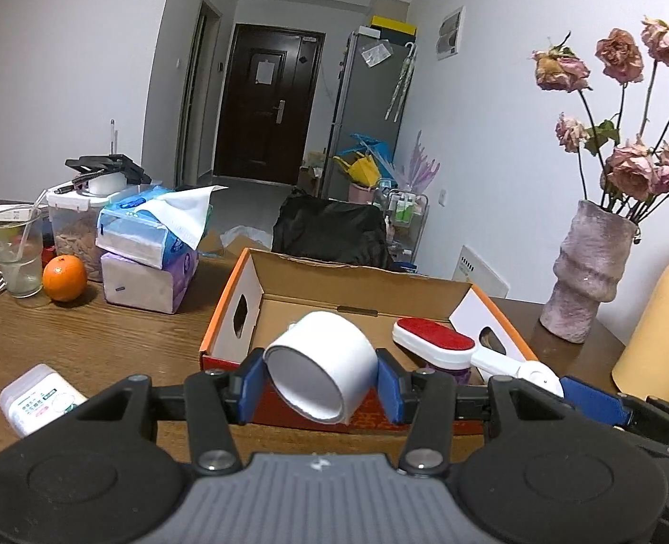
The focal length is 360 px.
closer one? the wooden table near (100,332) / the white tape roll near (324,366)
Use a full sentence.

Of the white tape roll near (324,366) and the wooden table near (100,332), the one nearer the lens is the white tape roll.

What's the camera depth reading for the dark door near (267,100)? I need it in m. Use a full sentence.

The distance from the camera to the dark door near (267,100) is 4.15 m.

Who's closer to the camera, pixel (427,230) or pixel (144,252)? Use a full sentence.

Of pixel (427,230) and pixel (144,252), the lower depth value goes to pixel (144,252).

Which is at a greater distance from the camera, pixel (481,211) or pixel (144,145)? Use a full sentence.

Between pixel (481,211) and pixel (144,145), the greater distance from the camera belongs to pixel (144,145).

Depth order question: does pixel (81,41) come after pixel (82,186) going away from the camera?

Yes.

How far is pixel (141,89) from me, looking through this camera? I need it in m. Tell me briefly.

The image puts pixel (141,89) at a depth of 2.05 m.

